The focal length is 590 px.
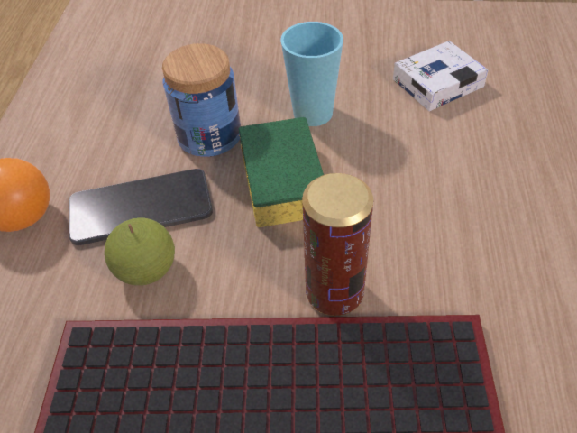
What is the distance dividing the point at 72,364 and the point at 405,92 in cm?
47.8

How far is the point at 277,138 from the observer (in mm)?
622

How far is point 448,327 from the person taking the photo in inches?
19.49

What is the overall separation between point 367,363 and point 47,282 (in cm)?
30.6

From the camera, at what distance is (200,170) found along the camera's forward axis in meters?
0.64

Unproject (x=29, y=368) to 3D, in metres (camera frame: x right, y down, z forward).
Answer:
(-0.218, 0.128, 0.508)

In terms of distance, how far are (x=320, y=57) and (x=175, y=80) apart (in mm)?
147

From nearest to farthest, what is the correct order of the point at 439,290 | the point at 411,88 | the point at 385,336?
the point at 385,336, the point at 439,290, the point at 411,88

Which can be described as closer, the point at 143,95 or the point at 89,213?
the point at 89,213

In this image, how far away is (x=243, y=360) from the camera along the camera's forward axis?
0.48 m

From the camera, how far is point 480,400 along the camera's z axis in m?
0.45

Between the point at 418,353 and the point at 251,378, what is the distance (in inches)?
5.41

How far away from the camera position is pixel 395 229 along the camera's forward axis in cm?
58.5

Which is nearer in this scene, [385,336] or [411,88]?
[385,336]

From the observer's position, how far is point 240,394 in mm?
466

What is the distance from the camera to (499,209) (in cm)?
59.6

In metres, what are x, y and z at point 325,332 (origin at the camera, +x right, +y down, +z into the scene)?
(0.032, 0.097, 0.497)
